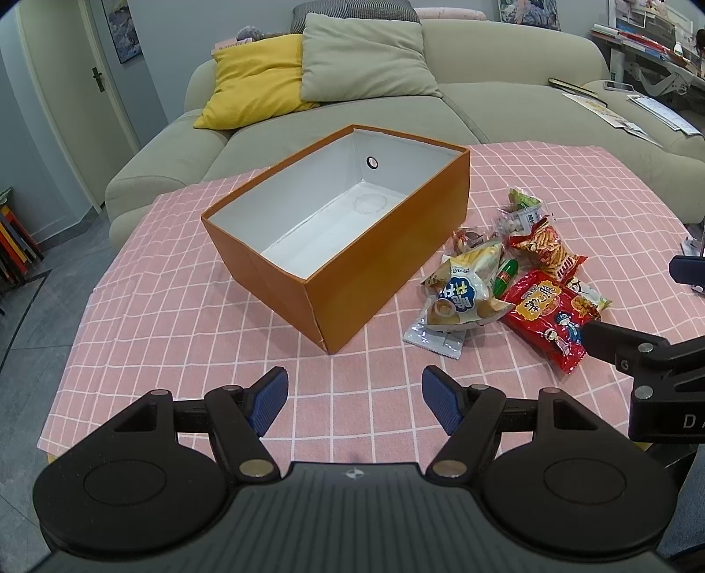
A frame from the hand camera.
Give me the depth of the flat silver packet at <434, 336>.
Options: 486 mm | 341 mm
341 mm
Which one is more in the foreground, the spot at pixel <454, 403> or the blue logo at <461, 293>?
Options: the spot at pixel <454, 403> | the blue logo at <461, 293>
the spot at pixel <454, 403>
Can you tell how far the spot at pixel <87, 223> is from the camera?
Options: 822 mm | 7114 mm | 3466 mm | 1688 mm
1688 mm
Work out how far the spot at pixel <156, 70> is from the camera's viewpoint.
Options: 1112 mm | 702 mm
1112 mm
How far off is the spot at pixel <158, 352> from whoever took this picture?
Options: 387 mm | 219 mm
387 mm
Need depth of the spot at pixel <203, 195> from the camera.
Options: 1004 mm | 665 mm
665 mm
